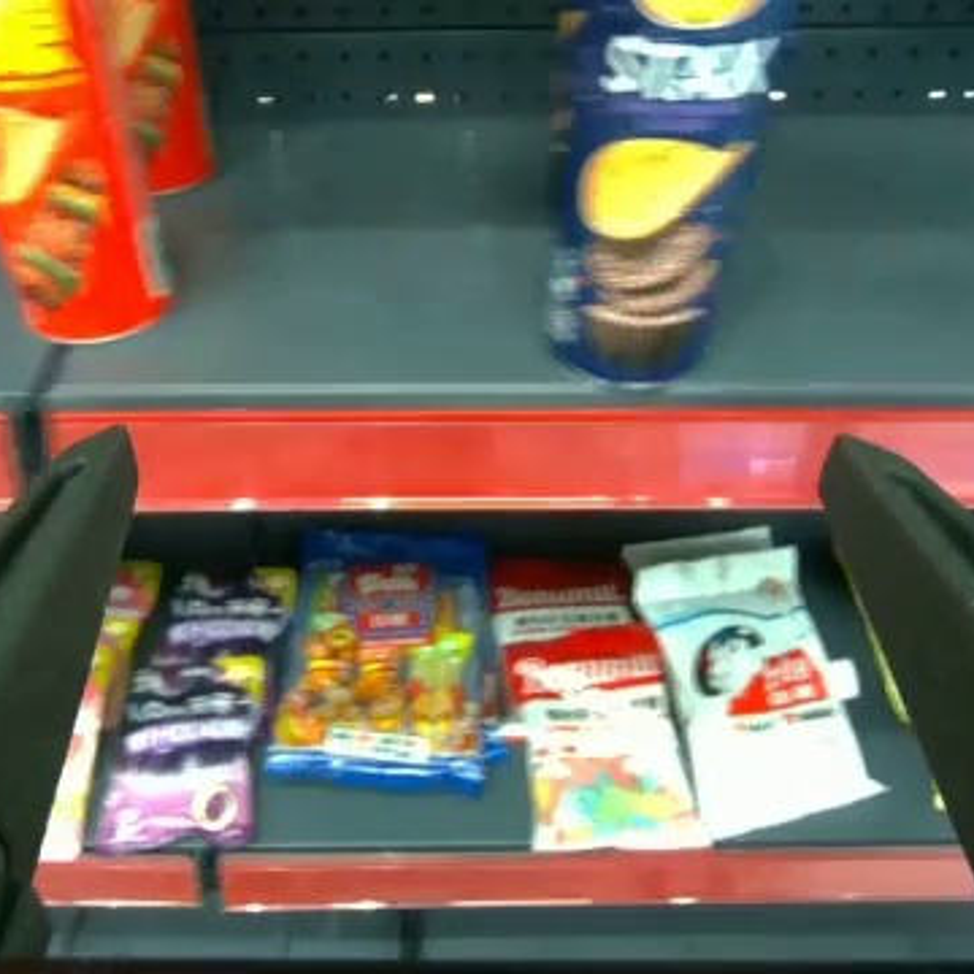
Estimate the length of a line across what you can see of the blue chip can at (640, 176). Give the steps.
True span ≈ 6.2 cm
Opposite edges: (564, 159), (743, 201)
Apparent span = √((743 - 564)² + (201 - 159)²) = 184 px
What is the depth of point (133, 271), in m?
0.37
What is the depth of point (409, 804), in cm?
65.1
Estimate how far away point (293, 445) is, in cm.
34.4
